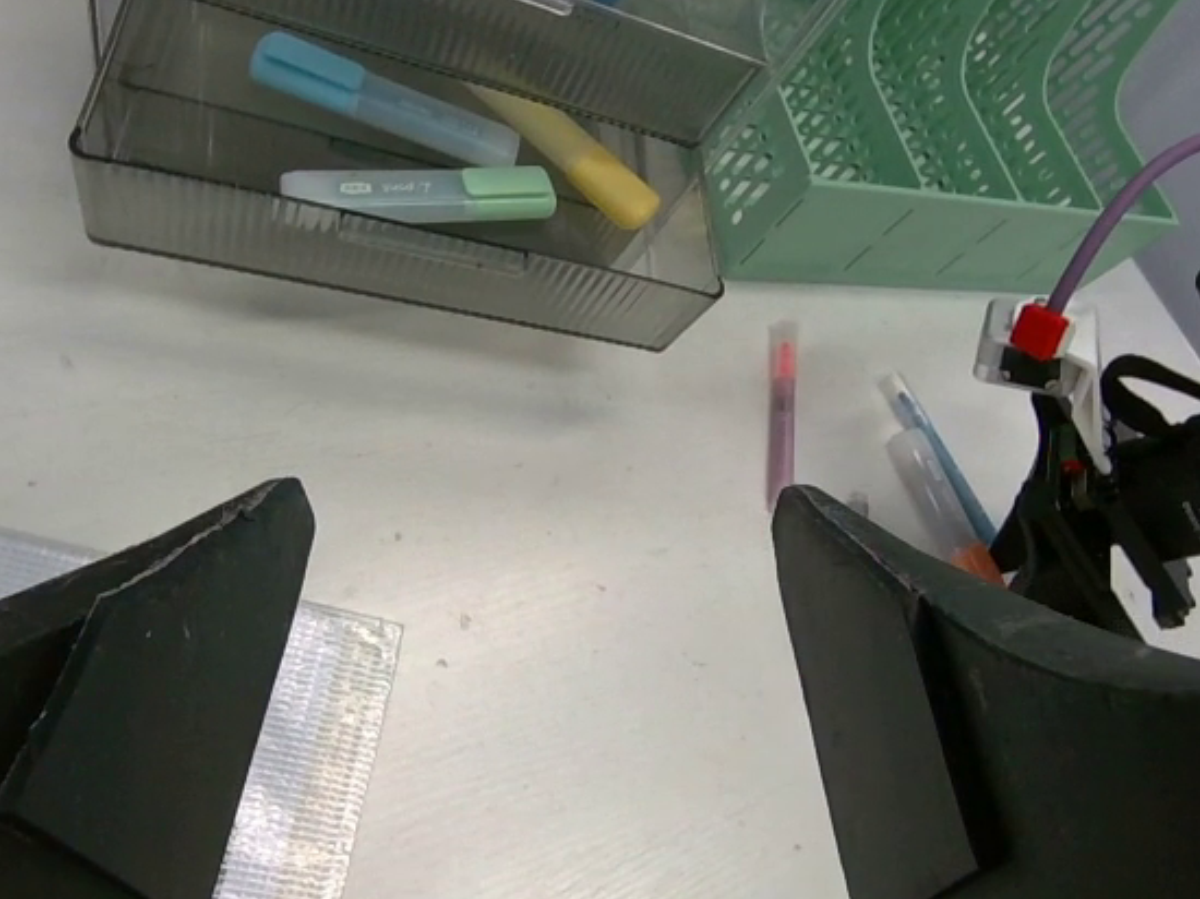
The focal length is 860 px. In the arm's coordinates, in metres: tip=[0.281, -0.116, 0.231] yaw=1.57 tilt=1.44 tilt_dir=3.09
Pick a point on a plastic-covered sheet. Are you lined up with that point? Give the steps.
Plastic-covered sheet: at (302, 749)
Spot straight below the gripper: (331, 726)
Offset right in the picture ~ -0.009 m
Offset up in the picture ~ -0.009 m
Picture right, in the arm's axes = (cos(yaw), sin(yaw)) = (cos(1.57), sin(1.57)) = (0.001, 1.000)
Picture up, in the arm's axes = (-sin(yaw), cos(yaw)) = (-1.000, 0.001)
Move = offset right * picture right + offset up * picture up = -0.009 * (0.001, 1.000) + (-0.009) * (-1.000, 0.001) = (0.009, -0.009) m
New position = tip + move = (0.281, -0.116) + (0.009, -0.009) = (0.290, -0.125) m
Length of the move = sqrt(0.009**2 + (-0.009)**2) = 0.013 m
Lined up (within 0.02 m)? 0.013 < 0.02, so yes
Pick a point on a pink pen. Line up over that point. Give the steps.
Pink pen: at (780, 411)
Spot straight below the gripper: (331, 726)
Offset right in the picture ~ 0.215 m
Offset up in the picture ~ 0.182 m
Picture right, in the arm's axes = (cos(yaw), sin(yaw)) = (cos(1.57), sin(1.57)) = (0.001, 1.000)
Picture up, in the arm's axes = (-sin(yaw), cos(yaw)) = (-1.000, 0.001)
Move = offset right * picture right + offset up * picture up = 0.215 * (0.001, 1.000) + 0.182 * (-1.000, 0.001) = (-0.182, 0.215) m
New position = tip + move = (0.281, -0.116) + (-0.182, 0.215) = (0.099, 0.099) m
Length of the move = sqrt((-0.182)**2 + 0.215**2) = 0.282 m
Lined up before the move (within 0.02 m)? 0.282 >= 0.02, so no
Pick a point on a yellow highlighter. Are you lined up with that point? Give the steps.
Yellow highlighter: at (574, 156)
Spot straight below the gripper: (331, 726)
Offset right in the picture ~ 0.058 m
Offset up in the picture ~ 0.235 m
Picture right, in the arm's axes = (cos(yaw), sin(yaw)) = (cos(1.57), sin(1.57)) = (0.001, 1.000)
Picture up, in the arm's axes = (-sin(yaw), cos(yaw)) = (-1.000, 0.001)
Move = offset right * picture right + offset up * picture up = 0.058 * (0.001, 1.000) + 0.235 * (-1.000, 0.001) = (-0.235, 0.058) m
New position = tip + move = (0.281, -0.116) + (-0.235, 0.058) = (0.046, -0.058) m
Length of the move = sqrt((-0.235)**2 + 0.058**2) = 0.242 m
Lined up (within 0.02 m)? 0.242 >= 0.02, so no
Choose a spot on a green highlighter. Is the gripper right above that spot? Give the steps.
Green highlighter: at (422, 195)
Spot straight below the gripper: (331, 726)
Offset right in the picture ~ -0.006 m (as if seen from straight overhead; perspective puts the point's pixel right of the landing spot)
Offset up in the picture ~ 0.194 m
Picture right, in the arm's axes = (cos(yaw), sin(yaw)) = (cos(1.57), sin(1.57)) = (0.001, 1.000)
Picture up, in the arm's axes = (-sin(yaw), cos(yaw)) = (-1.000, 0.001)
Move = offset right * picture right + offset up * picture up = -0.006 * (0.001, 1.000) + 0.194 * (-1.000, 0.001) = (-0.194, -0.006) m
New position = tip + move = (0.281, -0.116) + (-0.194, -0.006) = (0.087, -0.122) m
Length of the move = sqrt((-0.194)**2 + (-0.006)**2) = 0.194 m
Lined up (within 0.02 m)? 0.194 >= 0.02, so no
